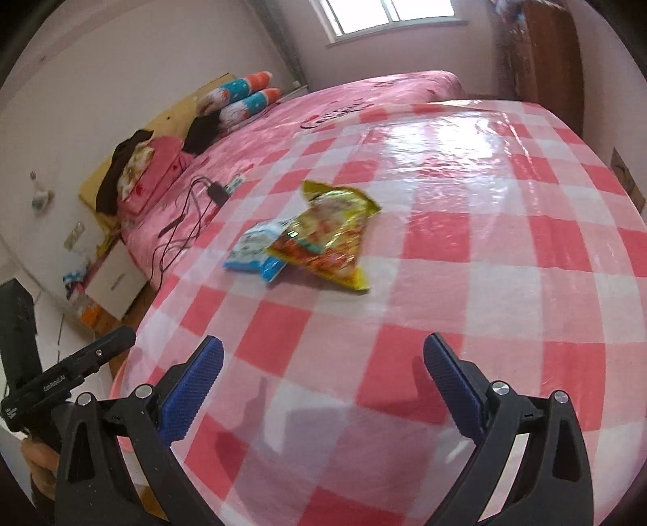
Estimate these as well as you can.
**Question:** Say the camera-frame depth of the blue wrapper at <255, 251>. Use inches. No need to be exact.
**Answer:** I'd say 9 in.

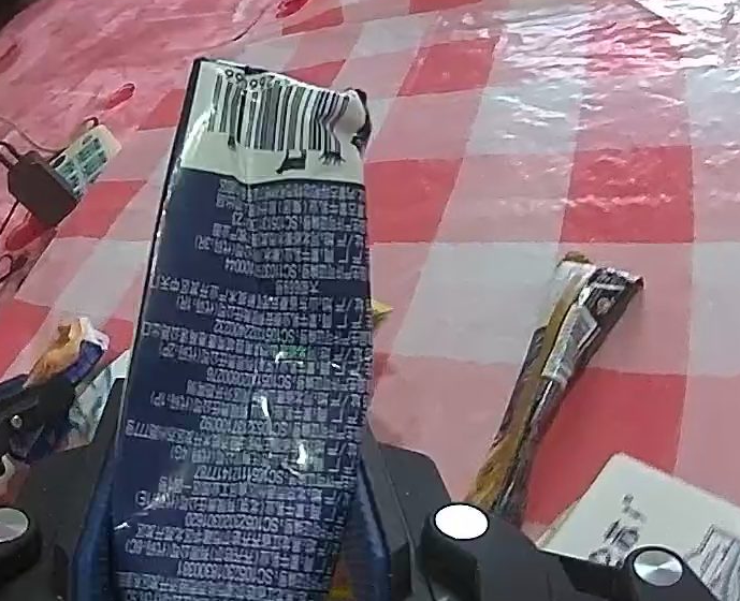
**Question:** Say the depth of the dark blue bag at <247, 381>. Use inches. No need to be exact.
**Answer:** I'd say 4 in.

